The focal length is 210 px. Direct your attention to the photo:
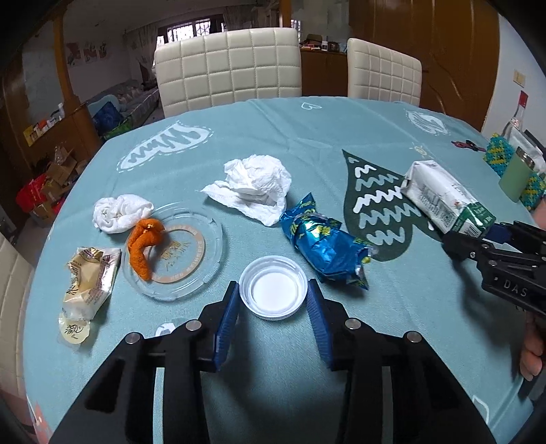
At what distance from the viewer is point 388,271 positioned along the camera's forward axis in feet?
0.458

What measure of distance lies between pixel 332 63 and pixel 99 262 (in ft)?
6.761

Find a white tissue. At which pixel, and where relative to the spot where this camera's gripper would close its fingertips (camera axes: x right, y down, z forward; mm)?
(254, 188), offset (-15, -70, 37)

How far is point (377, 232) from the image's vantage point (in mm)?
163

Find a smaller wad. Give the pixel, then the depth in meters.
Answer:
[118, 212], 0.152 meters

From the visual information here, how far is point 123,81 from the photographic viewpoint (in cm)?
281.0

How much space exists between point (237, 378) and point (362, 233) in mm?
141

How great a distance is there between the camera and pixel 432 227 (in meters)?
0.165

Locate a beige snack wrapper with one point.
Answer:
[90, 283]

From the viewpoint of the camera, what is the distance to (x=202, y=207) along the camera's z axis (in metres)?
0.185

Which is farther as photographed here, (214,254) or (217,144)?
(217,144)

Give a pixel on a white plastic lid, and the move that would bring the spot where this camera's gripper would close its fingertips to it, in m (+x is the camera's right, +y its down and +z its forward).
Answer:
(273,292), offset (0.000, 0.003, -0.002)

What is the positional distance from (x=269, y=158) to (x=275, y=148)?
92 mm

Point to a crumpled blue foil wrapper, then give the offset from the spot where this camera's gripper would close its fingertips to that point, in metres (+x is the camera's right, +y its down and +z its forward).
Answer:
(324,244), offset (0.030, -0.027, -0.011)

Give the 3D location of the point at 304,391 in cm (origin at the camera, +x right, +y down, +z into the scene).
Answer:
(1.8, 9.0, 9.2)

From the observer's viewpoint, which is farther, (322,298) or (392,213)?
(392,213)

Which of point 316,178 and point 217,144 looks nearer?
point 316,178

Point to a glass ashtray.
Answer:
(191,249)

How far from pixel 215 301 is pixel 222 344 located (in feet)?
0.196

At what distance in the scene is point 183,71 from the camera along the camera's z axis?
0.386m

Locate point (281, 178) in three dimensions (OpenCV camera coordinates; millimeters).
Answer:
(7, -43, 162)

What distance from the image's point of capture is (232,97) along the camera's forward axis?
1.573 ft

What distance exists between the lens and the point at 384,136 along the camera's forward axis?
29.0 centimetres
